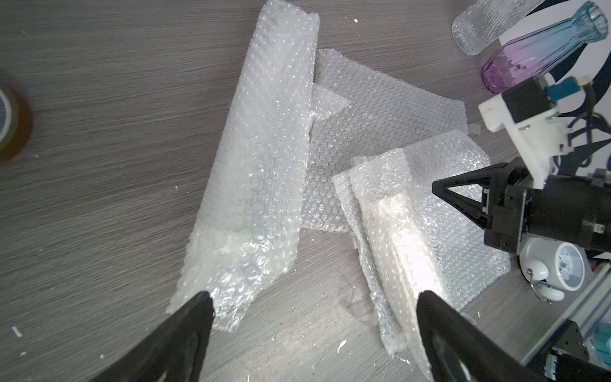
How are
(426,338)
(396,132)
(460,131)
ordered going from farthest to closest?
1. (460,131)
2. (396,132)
3. (426,338)

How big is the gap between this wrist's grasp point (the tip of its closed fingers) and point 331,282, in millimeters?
191

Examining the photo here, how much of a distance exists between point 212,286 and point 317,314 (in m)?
0.155

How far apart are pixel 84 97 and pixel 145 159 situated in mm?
82

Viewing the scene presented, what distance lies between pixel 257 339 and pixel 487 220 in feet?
0.890

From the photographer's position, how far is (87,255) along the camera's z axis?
0.201 meters

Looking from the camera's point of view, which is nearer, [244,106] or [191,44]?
[244,106]

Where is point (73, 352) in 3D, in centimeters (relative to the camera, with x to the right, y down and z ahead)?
(-20.8, 13.9, 18.7)

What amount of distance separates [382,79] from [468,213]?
232 mm

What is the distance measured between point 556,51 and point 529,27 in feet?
0.621

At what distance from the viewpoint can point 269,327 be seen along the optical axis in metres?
0.242

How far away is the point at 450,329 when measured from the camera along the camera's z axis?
7.4 cm

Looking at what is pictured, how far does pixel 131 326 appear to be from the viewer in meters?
0.203

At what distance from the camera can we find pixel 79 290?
0.639ft

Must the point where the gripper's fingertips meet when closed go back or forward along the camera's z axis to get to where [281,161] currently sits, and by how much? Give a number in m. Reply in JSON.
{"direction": "forward", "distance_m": 0.100}

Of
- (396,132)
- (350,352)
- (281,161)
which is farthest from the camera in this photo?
(396,132)

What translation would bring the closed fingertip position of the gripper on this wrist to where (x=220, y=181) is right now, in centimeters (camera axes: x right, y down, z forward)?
(-7.7, -5.2, 8.4)

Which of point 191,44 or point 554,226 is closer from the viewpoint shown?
point 554,226

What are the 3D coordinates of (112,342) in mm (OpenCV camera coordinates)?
(-183, 137, 196)

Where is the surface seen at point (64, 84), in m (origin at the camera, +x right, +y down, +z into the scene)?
(-0.250, -0.094, 0.215)

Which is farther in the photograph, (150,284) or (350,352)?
(350,352)

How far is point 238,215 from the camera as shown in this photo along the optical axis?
0.168 m

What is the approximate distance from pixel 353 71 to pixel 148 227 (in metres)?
0.335

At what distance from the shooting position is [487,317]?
1.140 feet

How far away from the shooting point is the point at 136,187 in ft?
0.730

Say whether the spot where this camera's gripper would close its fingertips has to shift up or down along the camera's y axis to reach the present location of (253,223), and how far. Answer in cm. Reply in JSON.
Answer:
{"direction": "up", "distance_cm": 2.1}

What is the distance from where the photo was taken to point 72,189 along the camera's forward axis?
0.204m
